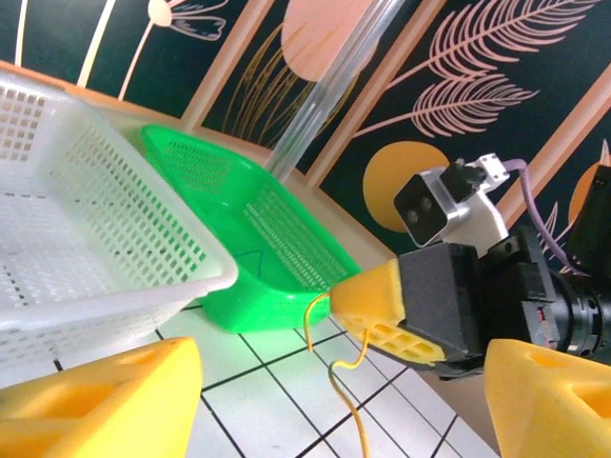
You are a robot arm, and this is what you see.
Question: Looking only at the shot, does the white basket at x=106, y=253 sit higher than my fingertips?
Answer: Yes.

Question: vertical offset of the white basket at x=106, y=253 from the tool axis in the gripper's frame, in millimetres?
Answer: Move 173mm down.

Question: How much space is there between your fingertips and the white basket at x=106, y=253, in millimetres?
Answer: I'd put it at 436mm.

